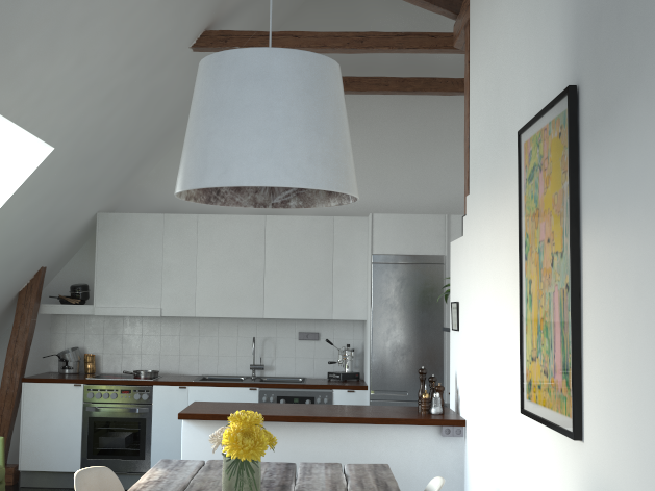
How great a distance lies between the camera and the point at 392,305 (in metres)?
7.75

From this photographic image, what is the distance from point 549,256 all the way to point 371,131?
17.6 ft

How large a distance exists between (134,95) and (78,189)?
1.01m

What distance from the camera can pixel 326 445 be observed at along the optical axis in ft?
17.9

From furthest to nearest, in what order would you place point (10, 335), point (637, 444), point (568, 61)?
point (10, 335), point (568, 61), point (637, 444)

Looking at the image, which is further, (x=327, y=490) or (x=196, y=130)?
(x=327, y=490)

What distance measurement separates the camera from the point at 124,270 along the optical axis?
26.5 feet

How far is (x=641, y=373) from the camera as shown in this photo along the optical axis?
2.52 m

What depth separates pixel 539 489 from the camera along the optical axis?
143 inches

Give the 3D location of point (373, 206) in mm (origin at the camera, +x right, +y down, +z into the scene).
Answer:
(423, -363, 8599)

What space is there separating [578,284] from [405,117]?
18.8 ft

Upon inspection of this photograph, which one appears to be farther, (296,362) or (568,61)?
(296,362)

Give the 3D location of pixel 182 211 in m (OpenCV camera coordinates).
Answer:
(-1.35, -0.32, 8.58)

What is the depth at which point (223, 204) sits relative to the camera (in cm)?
376

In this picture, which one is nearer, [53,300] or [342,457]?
[342,457]

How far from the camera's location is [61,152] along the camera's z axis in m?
6.28

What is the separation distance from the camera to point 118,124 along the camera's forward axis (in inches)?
269

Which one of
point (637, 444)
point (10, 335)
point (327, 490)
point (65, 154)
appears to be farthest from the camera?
point (10, 335)

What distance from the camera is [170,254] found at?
8.08 metres

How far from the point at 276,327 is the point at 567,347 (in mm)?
5507

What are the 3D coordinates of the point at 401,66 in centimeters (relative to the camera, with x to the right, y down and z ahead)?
(69, -169, 869)

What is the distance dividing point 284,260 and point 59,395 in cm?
223

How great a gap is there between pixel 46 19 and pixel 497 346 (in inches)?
111
